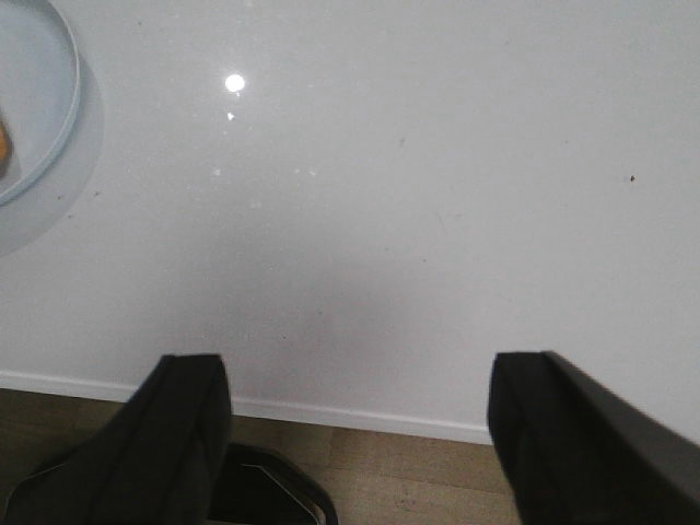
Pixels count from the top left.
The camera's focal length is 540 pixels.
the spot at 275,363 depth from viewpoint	319 mm
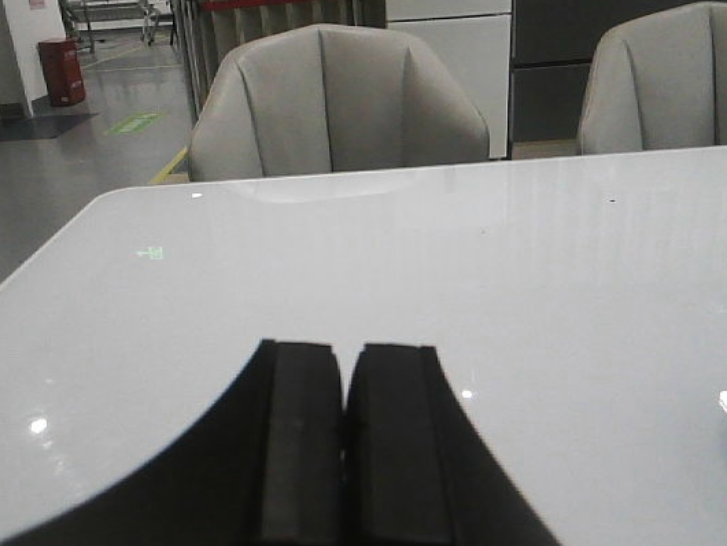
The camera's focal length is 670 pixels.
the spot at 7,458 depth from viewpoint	405 mm
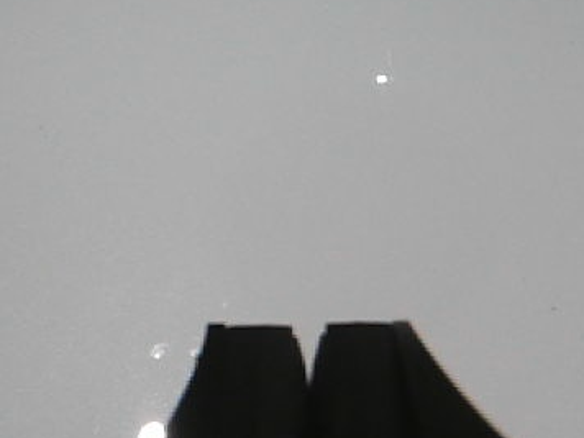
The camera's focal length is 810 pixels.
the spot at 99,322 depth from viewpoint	464 mm
